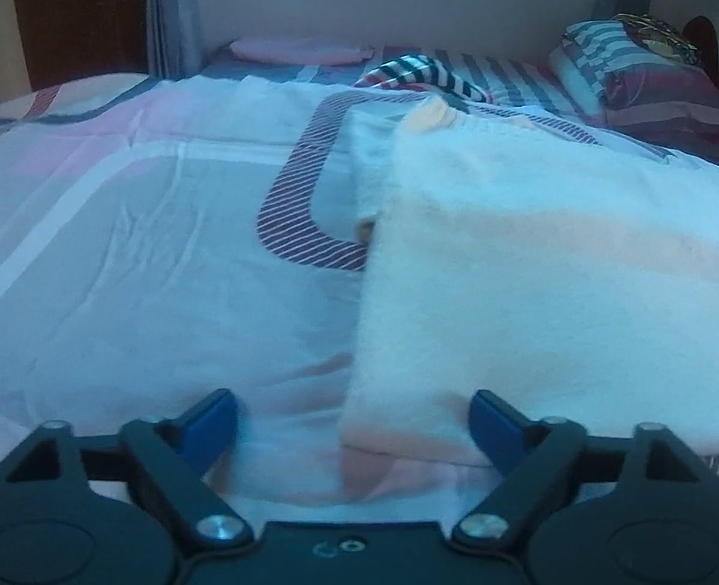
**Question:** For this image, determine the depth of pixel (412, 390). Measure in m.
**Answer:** 0.157 m

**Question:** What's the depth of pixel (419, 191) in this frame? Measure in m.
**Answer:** 0.238 m

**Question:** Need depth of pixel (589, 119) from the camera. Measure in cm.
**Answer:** 115.9 cm

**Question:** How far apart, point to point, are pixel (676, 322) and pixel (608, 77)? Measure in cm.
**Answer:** 131.3 cm

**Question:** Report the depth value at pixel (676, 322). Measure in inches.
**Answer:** 7.5 in

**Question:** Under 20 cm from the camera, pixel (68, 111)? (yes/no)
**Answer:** No

